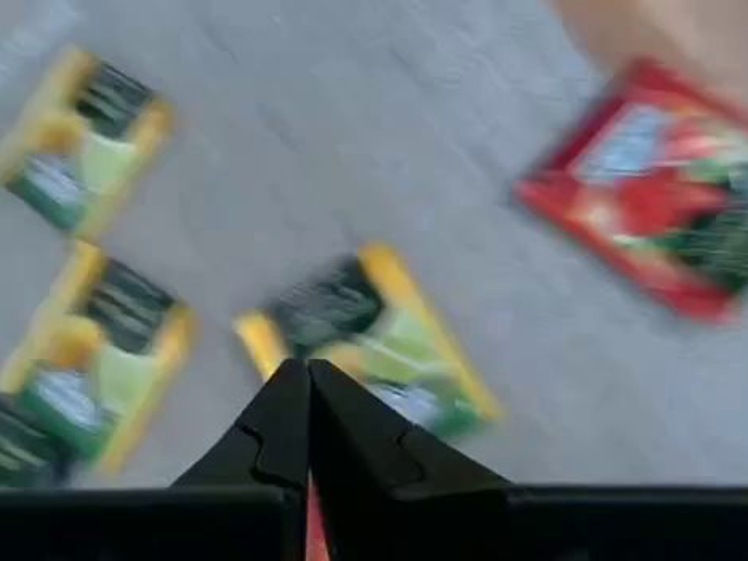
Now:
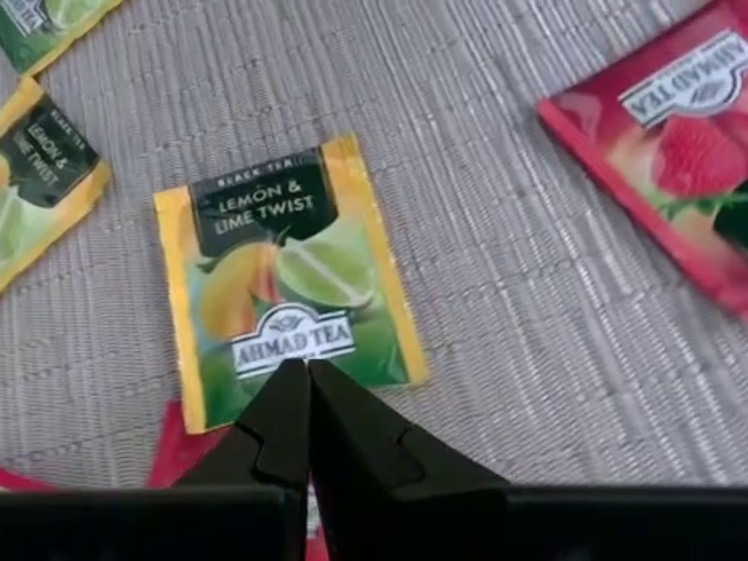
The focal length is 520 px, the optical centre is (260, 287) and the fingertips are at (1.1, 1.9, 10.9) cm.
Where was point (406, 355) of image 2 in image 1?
[473, 401]
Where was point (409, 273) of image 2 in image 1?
[461, 340]
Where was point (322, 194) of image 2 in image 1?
[368, 292]
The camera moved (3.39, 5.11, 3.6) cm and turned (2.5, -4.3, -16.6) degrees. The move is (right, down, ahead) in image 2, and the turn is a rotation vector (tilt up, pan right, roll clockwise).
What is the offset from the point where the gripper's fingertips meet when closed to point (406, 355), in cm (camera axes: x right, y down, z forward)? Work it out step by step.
Same point in image 1: (473, 401)
Lens distortion: small
Without the rotation = (473, 401) rotated by (-2.5, 4.3, 16.6) degrees = (475, 494)
Disparity in y = 494 - 355 = 139 px
Pixels from centre = 494 - 287 = 207 px
Depth = (focal length * move down - pixels from centre * move ahead) / disparity = (520 * 5.11 - 207 * 3.6) / 139 = (2657.2 - 745.2) / 139 = 1912 / 139 = 13.8 cm
Right of the camera = (x - centre x) * depth / focal length = (406 - 260) * 13.8 / 520 = 3.9 cm
Down from the camera = (y - centre y) * depth / focal length = (355 - 287) * 13.8 / 520 = 1.8 cm
Offset = (right, down, depth) - fingertips = (3.9, 1.8, 13.8) - (1.1, 1.9, 10.9) = (2.8, -0.1, 2.9) cm
Between the fingers? no
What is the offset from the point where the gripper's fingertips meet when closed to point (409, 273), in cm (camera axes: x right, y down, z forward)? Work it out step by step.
Same point in image 1: (461, 340)
Lens distortion: small
Without the rotation = (461, 340) rotated by (-2.5, 4.3, 16.6) degrees = (480, 428)
Disparity in y = 428 - 273 = 155 px
Pixels from centre = 428 - 287 = 141 px
Depth = (focal length * move down - pixels from centre * move ahead) / disparity = (520 * 5.11 - 141 * 3.6) / 155 = (2657.2 - 507.6) / 155 = 2149.6 / 155 = 13.9 cm
Right of the camera = (x - centre x) * depth / focal length = (409 - 260) * 13.9 / 520 = 4.0 cm
Down from the camera = (y - centre y) * depth / focal length = (273 - 287) * 13.9 / 520 = -0.4 cm
Offset = (right, down, depth) - fingertips = (4.0, -0.4, 13.9) - (1.1, 1.9, 10.9) = (2.9, -2.3, 3.0) cm
Between the fingers? no
